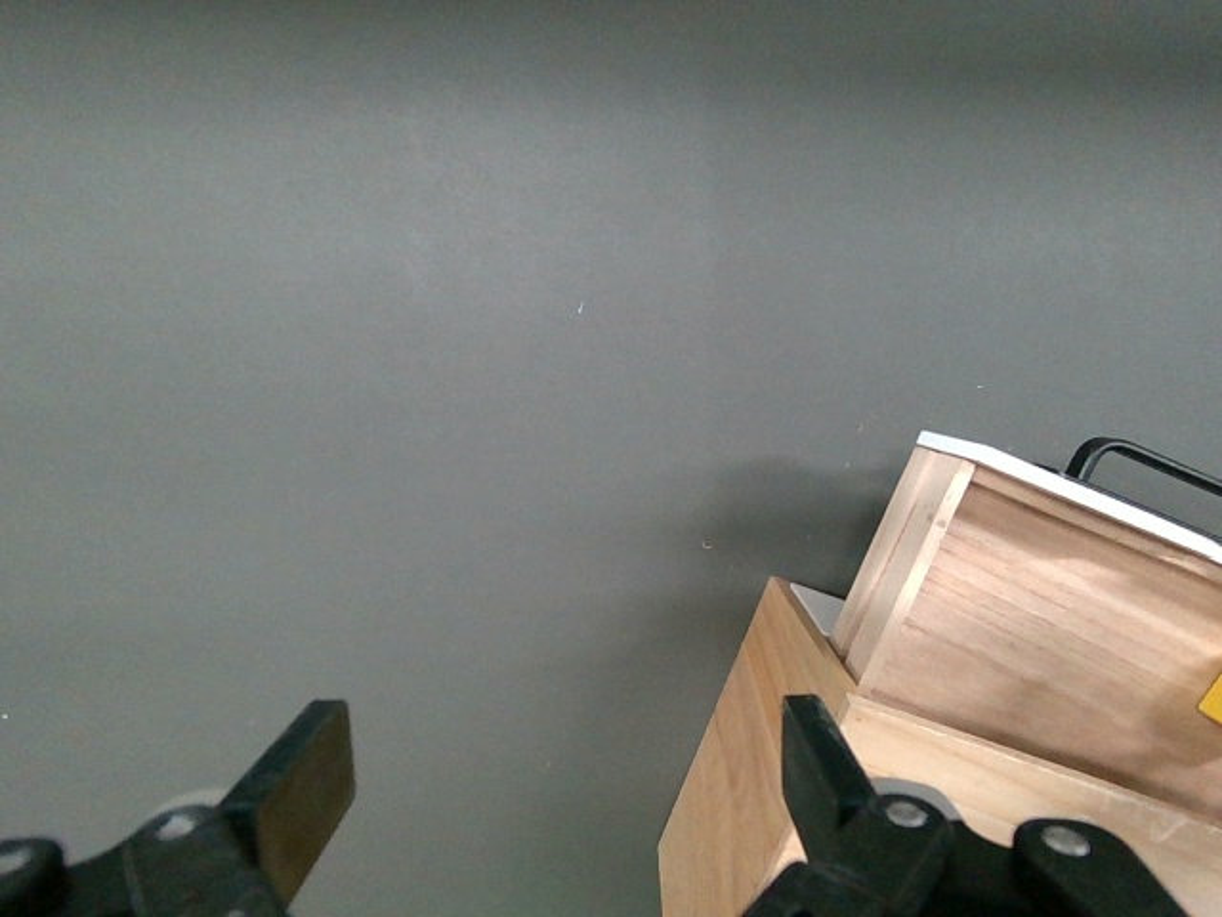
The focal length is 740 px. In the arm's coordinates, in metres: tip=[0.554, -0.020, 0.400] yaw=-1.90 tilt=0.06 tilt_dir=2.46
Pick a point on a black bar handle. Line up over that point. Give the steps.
Black bar handle: at (1093, 449)
Spot straight below the gripper: (614, 471)
Offset right in the picture ≈ 0.274 m
Offset up in the picture ≈ 0.030 m
Picture right, in the arm's axes = (cos(yaw), sin(yaw)) = (cos(-1.90), sin(-1.90)) = (-0.323, -0.946)
Picture up, in the arm's axes = (-sin(yaw), cos(yaw)) = (0.946, -0.323)
Move = offset right * picture right + offset up * picture up = 0.274 * (-0.323, -0.946) + 0.030 * (0.946, -0.323) = (-0.060, -0.269) m
Goal = tip + move = (0.554, -0.020) + (-0.060, -0.269) = (0.494, -0.289) m
Length of the move = sqrt((-0.060)^2 + (-0.269)^2) = 0.276 m
Lined up before the move (within 0.02 m)? 0.276 >= 0.02, so no
